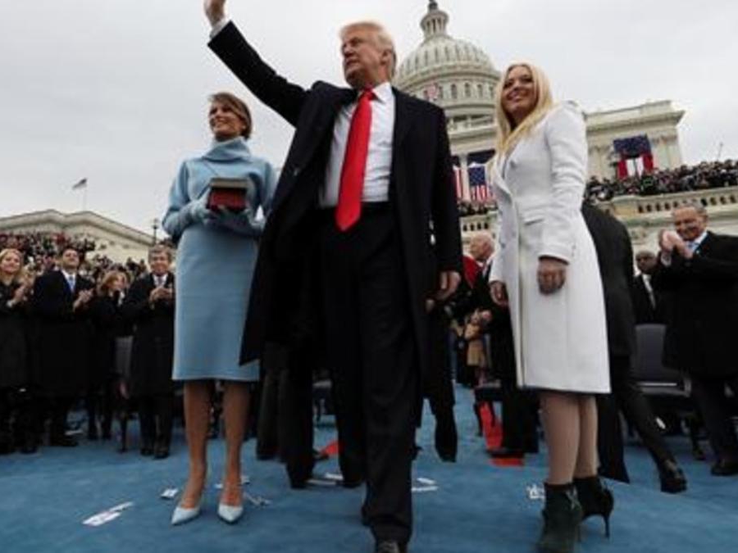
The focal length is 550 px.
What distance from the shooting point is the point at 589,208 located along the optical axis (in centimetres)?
335

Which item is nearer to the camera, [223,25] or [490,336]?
[223,25]

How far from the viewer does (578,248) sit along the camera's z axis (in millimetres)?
2039

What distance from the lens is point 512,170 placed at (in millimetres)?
2213

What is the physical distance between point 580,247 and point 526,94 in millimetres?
708

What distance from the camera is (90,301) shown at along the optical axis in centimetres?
523

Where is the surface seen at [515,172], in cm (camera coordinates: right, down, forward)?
(58, -41, 220)

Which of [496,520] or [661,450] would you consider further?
[661,450]

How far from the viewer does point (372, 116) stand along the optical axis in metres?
2.13

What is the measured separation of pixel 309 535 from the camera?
6.67 ft

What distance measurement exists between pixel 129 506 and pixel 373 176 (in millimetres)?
1869

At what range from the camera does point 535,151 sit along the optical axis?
2.15m

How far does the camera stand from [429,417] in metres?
5.76

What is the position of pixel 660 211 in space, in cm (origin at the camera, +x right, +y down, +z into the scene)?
(1048, -234, 2029)

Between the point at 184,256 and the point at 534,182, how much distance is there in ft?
5.10

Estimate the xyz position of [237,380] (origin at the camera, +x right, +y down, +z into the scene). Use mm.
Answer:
(-577, 455, 2379)

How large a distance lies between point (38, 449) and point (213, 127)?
379cm

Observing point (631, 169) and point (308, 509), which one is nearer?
point (308, 509)

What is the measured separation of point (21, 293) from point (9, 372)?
27.5 inches

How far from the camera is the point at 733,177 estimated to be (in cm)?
2101

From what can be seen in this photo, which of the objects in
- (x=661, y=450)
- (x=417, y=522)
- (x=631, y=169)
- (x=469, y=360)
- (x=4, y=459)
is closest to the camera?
(x=417, y=522)

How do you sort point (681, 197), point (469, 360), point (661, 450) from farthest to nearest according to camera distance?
1. point (681, 197)
2. point (469, 360)
3. point (661, 450)

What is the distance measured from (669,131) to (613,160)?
34.2 feet
